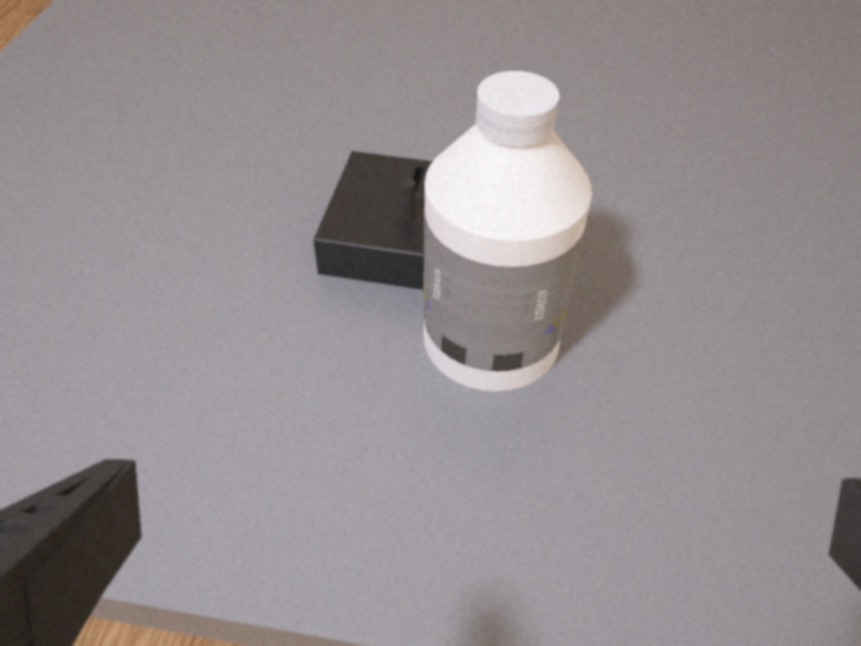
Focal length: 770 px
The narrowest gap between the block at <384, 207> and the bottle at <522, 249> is 6 millimetres.
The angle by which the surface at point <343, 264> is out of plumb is 0°.
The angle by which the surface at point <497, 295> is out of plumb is 0°.
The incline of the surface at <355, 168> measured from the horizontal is 0°.
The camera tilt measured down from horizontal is 49°.
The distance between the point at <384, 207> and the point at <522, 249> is 135 millimetres.
